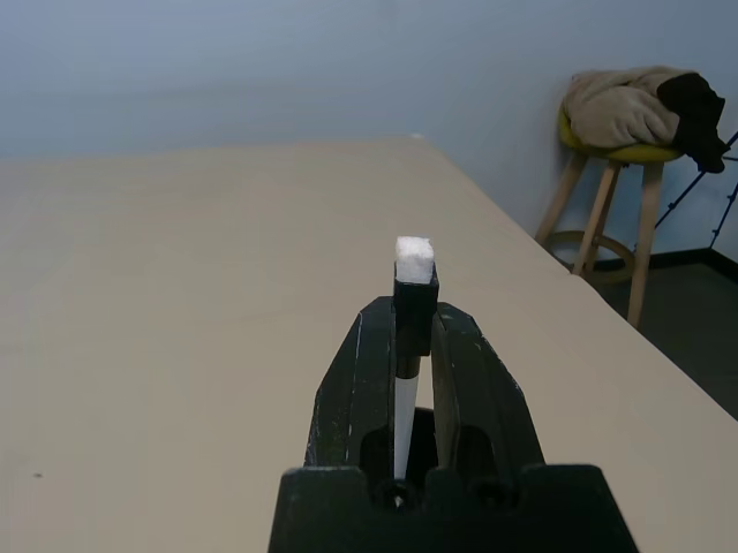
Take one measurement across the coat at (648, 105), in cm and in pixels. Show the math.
True size ≈ 20.2 cm
Edge pixels: (641, 142), (657, 67)
Apparent size = √((657 − 641)² + (142 − 67)²) = 77 px
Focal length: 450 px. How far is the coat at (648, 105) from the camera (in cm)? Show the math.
Depth = focal length × true size / apparent size = 450 × 20.2 / 77 = 118.1 cm
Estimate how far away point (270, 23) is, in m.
1.115
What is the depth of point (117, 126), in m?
1.173
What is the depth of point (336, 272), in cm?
51.5
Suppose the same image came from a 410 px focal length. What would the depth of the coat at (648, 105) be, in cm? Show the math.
Depth = focal length × true size / apparent size = 410 × 20.2 / 77 = 107.6 cm
